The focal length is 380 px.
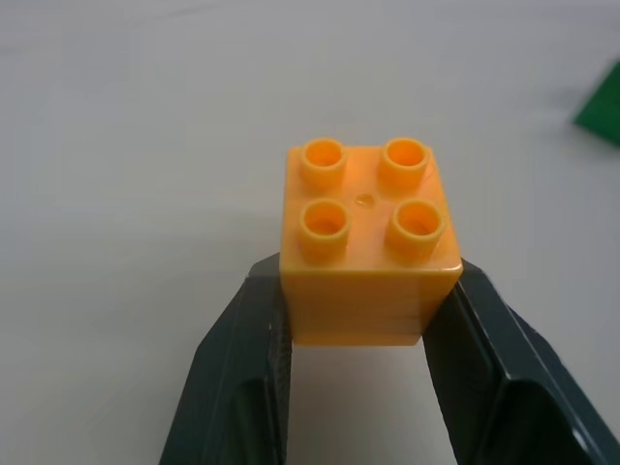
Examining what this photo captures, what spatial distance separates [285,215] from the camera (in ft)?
0.26

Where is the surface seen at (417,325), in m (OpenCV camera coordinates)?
(0.023, 0.020, 0.083)

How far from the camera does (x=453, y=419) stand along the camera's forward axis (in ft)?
0.24

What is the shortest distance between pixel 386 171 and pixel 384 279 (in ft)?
0.07

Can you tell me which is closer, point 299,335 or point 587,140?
point 299,335

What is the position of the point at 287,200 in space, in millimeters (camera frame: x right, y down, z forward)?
(-5, -7, 81)

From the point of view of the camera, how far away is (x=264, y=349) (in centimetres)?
6.1

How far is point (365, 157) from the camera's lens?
8.4 cm

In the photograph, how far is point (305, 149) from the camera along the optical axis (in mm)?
81

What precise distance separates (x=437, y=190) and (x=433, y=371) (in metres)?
0.04

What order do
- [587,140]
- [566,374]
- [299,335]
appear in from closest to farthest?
1. [566,374]
2. [299,335]
3. [587,140]

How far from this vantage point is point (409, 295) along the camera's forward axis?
0.244 ft

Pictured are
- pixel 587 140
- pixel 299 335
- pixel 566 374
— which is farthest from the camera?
pixel 587 140

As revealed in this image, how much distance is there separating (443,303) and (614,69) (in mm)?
173

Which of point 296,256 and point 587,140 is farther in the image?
point 587,140

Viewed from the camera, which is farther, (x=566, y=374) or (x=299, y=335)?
(x=299, y=335)

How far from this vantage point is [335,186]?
3.14 inches

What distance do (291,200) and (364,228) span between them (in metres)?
0.02

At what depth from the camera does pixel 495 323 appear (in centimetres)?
6.3

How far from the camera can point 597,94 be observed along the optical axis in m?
0.18

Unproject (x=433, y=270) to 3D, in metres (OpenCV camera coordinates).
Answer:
(0.022, 0.007, 0.068)

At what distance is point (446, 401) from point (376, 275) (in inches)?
1.20
